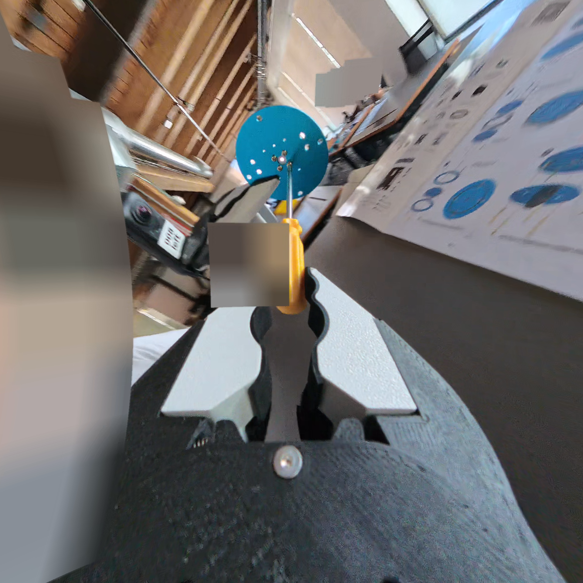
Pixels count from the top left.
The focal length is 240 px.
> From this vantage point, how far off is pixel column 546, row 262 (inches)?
5.1 inches
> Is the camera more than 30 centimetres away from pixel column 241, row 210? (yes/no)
no
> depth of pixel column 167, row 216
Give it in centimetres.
332.9 centimetres
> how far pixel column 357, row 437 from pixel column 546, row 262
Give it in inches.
5.9 inches
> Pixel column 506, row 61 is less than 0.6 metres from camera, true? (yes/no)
yes
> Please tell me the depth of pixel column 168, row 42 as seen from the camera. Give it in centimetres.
321.7 centimetres
